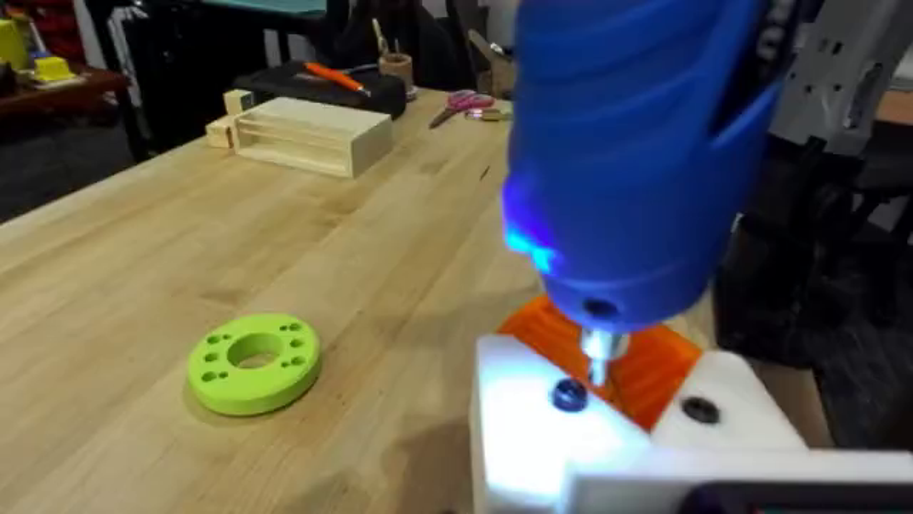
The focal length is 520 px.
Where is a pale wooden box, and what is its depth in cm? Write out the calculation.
Position in the image: (300, 133)
Edges: (234, 123), (390, 150)
Span in the image = √((390 − 234)² + (150 − 123)²) = 158 px
Real span ≈ 21.2 cm
Distance = focal length × real span ÷ span in the image = 520 × 21.2 ÷ 158 = 69.8 cm
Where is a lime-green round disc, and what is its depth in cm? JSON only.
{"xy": [256, 363], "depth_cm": 38.1}
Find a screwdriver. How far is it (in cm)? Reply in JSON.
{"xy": [626, 144], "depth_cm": 9.8}
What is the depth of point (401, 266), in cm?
50.2
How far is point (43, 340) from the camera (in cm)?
39.9
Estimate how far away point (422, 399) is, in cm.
36.5
